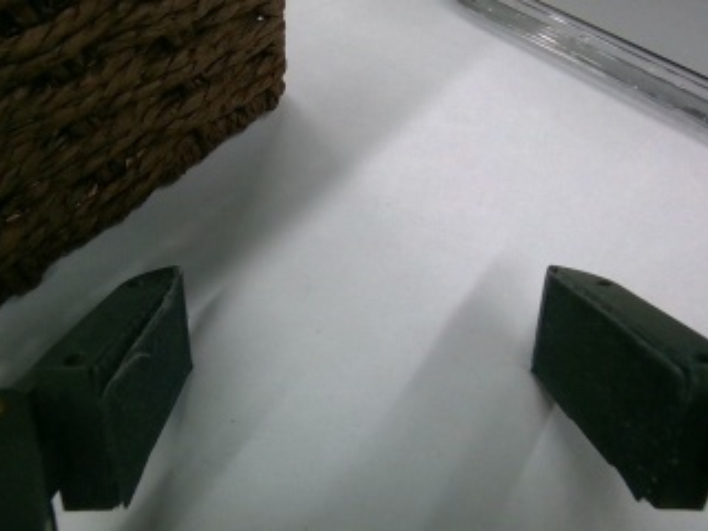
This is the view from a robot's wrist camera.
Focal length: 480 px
Query: Guess how far the spot at 32,231 is from the lens. Roughly is fine. Tell me briefly.
Result: Around 0.09 metres.
Query: Pick the farther one: the spot at 116,498 or the spot at 222,430. Answer in a sentence.
Result: The more distant is the spot at 222,430.
Query: Hey, which is nearer the camera, the spot at 253,443 or the spot at 16,432? Answer in a sentence.
Result: The spot at 16,432 is nearer.
Query: Estimate the camera's range to the spot at 618,240. Roughly is fine. Answer in a sentence.
Result: It's 0.12 metres away.
Query: What's the depth of the spot at 700,167 in this frame? Roughly is fine. Answer in a sentence.
Result: The depth is 0.14 metres.
Query: how far is the spot at 116,498 from the spot at 253,443 in real life
Roughly is fine. Answer in a sentence.
Result: I get 0.03 metres.
